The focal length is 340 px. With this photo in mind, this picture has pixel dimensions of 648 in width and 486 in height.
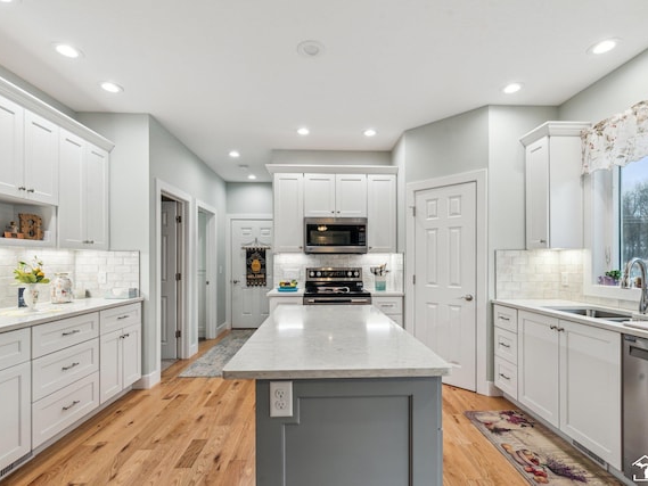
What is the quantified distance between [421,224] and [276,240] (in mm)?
1792

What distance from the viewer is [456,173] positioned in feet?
11.2

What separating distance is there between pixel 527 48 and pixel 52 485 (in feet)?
13.3

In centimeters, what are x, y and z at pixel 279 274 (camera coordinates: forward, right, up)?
(452, -59, -43)

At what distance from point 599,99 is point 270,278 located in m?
4.96

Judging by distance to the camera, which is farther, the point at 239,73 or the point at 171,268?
the point at 171,268

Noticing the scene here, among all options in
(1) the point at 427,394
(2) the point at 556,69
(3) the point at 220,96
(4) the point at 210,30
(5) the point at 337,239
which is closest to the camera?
(1) the point at 427,394

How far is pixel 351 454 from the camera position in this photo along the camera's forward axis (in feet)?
3.91

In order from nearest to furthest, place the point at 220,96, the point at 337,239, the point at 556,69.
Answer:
the point at 556,69, the point at 220,96, the point at 337,239

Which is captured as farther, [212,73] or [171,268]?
[171,268]

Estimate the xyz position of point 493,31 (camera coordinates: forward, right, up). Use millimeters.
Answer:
(2125, 1088, 1357)

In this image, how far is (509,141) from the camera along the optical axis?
3171 mm

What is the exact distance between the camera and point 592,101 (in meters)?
2.78

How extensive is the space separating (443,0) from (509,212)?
6.53 ft

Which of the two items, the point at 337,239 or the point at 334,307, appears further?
the point at 337,239

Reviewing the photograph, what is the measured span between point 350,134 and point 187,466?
348 cm

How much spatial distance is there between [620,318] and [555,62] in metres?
1.93

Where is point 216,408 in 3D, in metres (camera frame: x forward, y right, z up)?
(2.97, -0.93, -1.44)

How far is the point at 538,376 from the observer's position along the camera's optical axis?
2496mm

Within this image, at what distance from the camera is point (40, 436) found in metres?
2.18

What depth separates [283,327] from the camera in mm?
1821

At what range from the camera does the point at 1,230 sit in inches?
101

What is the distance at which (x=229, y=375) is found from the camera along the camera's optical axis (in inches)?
43.3
